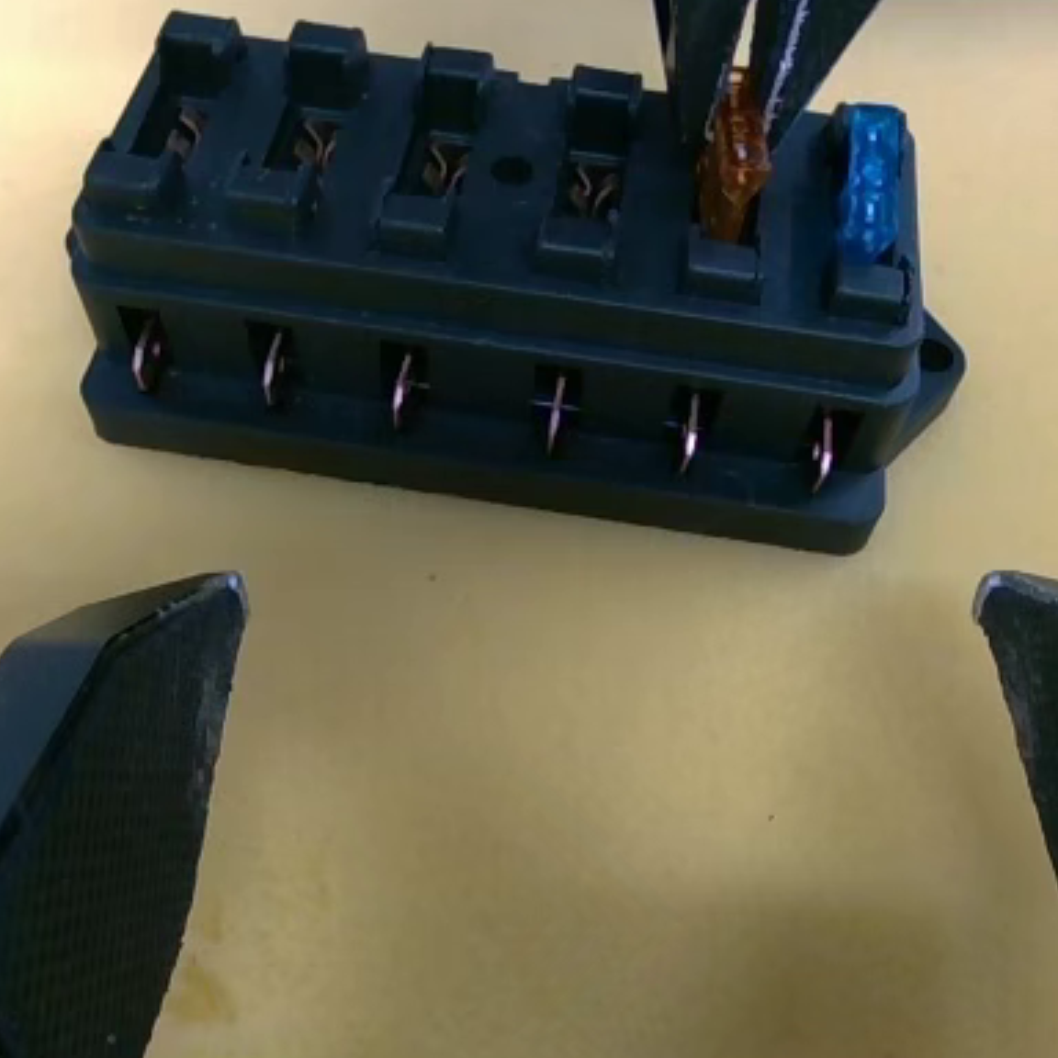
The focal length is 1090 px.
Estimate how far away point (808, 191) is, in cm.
11.6
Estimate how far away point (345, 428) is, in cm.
12.3
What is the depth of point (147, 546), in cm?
12.7
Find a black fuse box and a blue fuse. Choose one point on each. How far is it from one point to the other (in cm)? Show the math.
Black fuse box: pixel (431, 271), depth ~ 11.0 cm
Blue fuse: pixel (877, 125), depth ~ 11.1 cm
Difference across the image ~ 4.9 cm
Depth difference = 11.1 - 11.0 = 0.1 cm
Distance = sqrt(difference across the image**2 + depth difference**2) = sqrt(4.9**2 + 0.1**2) = 4.9 cm
